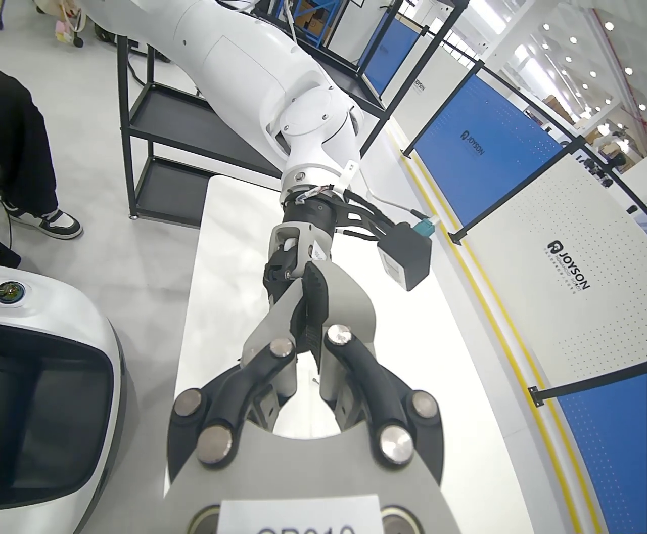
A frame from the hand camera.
Query: Range to point (543, 259) in m?
Result: 1.41 m
Query: What's the 3D distance point (433, 199) to point (399, 53) in m?
Result: 1.48 m
Query: What's the depth to point (399, 53) in m?
Result: 2.22 m
Query: Camera distance of point (558, 449) in m?
Result: 1.26 m
